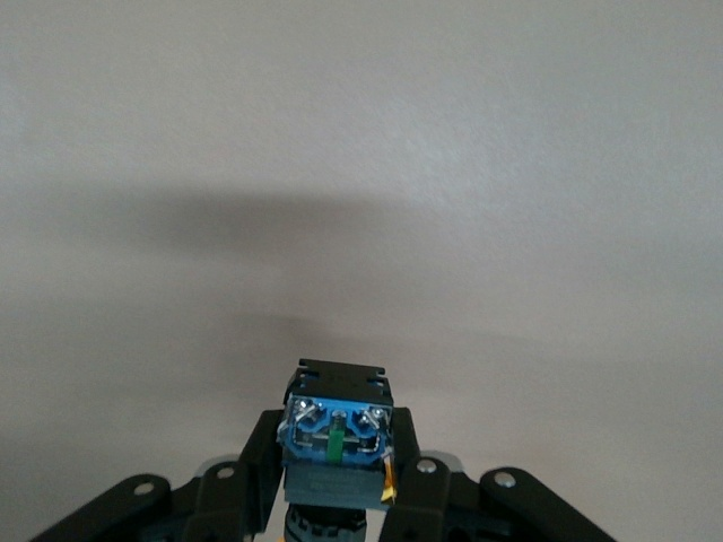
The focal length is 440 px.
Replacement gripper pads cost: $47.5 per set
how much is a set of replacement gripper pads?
A set of replacement gripper pads costs $47.5.
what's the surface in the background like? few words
Plain, smooth light grey surface
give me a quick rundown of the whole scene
Two black gripper fingers come in from the bottom of the frame and hold a small part with a black top, a clear blue middle section and a bit of green inside. Behind it is a plain grey surface with soft, blurry shadows. Nothing else is lying around.
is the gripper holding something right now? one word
Yes
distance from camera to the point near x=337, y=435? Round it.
About 0.14m.
